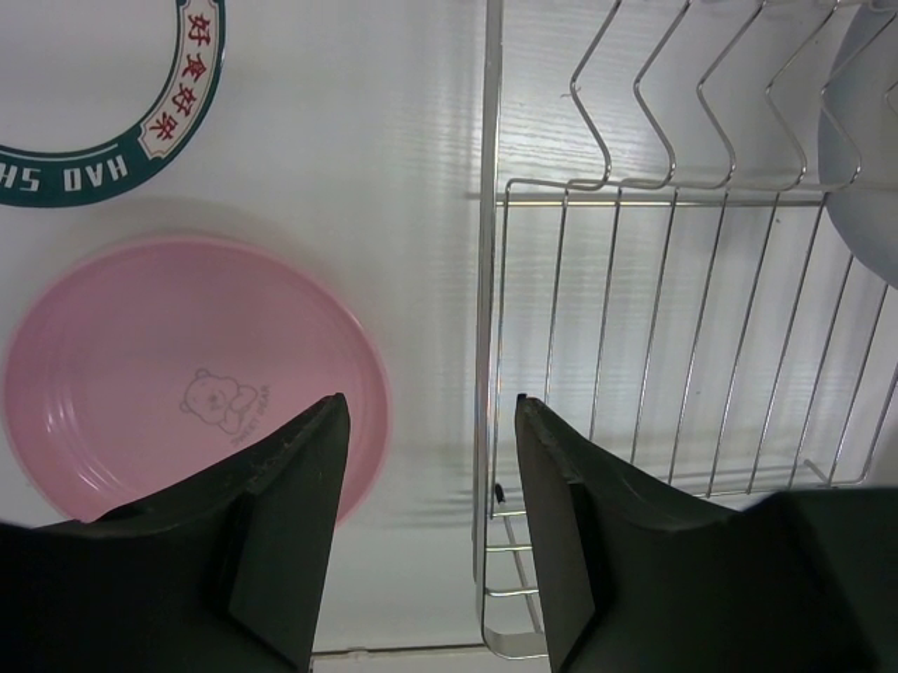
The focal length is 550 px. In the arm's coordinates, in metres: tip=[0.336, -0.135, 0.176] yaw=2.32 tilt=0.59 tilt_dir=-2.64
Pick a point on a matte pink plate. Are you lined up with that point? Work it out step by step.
Matte pink plate: at (173, 351)
Spot straight below the gripper: (391, 283)
Error right in the image ≈ -0.120 m
Error up in the image ≈ -0.034 m
Image right, in the arm's axes = (cos(yaw), sin(yaw)) = (cos(2.32), sin(2.32)) = (-0.681, 0.732)
Image up, in the arm's axes = (-sin(yaw), cos(yaw)) = (-0.732, -0.681)
Move = error right × image right + error up × image up = -0.120 × (-0.681, 0.732) + (-0.034) × (-0.732, -0.681) = (0.107, -0.065) m
Target = tip + move = (0.336, -0.135) + (0.107, -0.065) = (0.443, -0.200) m
Distance to move = √(0.107² + (-0.065)²) = 0.125 m
Lined up (within 0.02 m)? 0.125 ≥ 0.02, so no
